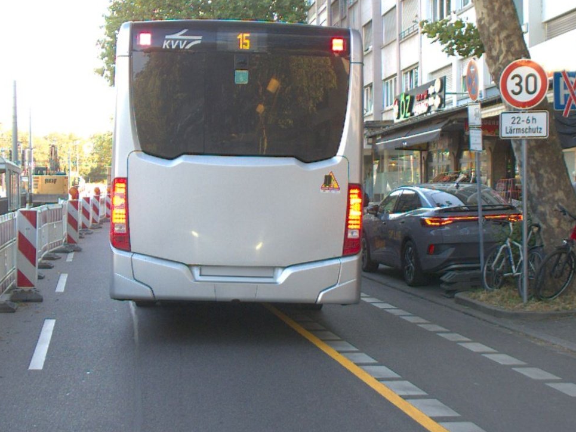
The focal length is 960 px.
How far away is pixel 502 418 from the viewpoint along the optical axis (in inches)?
267

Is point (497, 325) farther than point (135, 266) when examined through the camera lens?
Yes

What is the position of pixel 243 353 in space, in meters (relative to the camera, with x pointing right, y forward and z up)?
(-0.42, 9.27, -1.26)

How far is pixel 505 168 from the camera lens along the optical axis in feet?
98.4

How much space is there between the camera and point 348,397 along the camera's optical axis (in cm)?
746

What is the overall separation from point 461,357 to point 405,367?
0.85m

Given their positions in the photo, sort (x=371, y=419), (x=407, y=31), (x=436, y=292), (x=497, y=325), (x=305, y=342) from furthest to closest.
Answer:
(x=407, y=31), (x=436, y=292), (x=497, y=325), (x=305, y=342), (x=371, y=419)

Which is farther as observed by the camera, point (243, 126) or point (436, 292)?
point (436, 292)

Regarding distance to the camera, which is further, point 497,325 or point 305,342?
point 497,325

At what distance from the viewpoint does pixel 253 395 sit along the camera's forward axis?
7.32m

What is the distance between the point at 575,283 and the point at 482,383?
493 centimetres

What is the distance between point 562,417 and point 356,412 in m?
1.43

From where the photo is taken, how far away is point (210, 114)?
917cm

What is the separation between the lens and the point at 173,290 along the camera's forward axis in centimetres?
915

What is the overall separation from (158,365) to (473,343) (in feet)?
11.3

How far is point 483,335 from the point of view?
35.3 ft

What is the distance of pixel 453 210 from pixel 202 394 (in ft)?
28.0

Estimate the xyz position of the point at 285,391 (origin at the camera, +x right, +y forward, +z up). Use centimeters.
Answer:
(-2, 761, -131)

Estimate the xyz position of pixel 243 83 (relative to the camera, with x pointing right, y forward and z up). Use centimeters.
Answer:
(-43, 915, 120)

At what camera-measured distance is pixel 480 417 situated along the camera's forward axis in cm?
685

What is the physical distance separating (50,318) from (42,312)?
609mm

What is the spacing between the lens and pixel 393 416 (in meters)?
6.74

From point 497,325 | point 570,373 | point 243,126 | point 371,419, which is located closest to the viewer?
point 371,419
